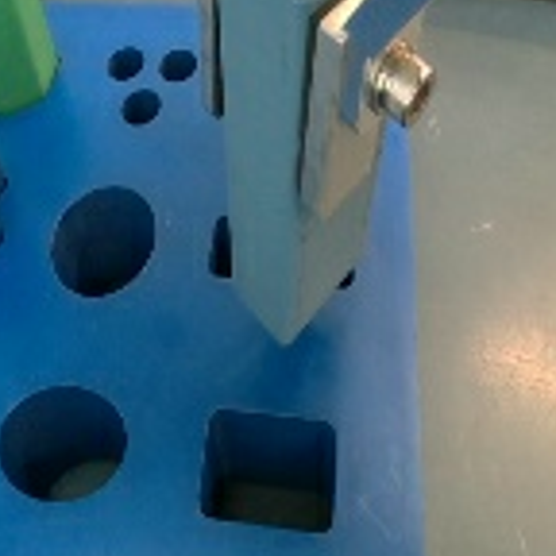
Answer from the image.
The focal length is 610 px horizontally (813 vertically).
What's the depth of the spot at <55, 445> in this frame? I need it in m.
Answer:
Roughly 0.237m
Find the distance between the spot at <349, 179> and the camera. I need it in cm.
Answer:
Roughly 15.5cm
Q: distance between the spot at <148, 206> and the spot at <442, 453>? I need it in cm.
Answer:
Roughly 14.3cm
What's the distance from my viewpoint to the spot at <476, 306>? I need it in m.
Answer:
Roughly 0.285m
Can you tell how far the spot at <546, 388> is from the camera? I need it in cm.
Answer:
Roughly 26.6cm
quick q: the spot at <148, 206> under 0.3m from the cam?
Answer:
Yep
